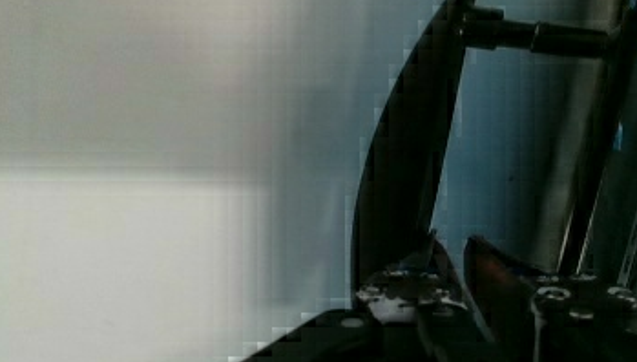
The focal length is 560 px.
pixel <561, 293>-pixel <313, 350> closer to camera ... Pixel <313, 350>
straight-line distance pixel <349, 359> to pixel <418, 311> ... 0.02 meters
lens-to-pixel <623, 350> distance ... 0.10 meters
pixel <418, 311> depth value ... 0.11 meters
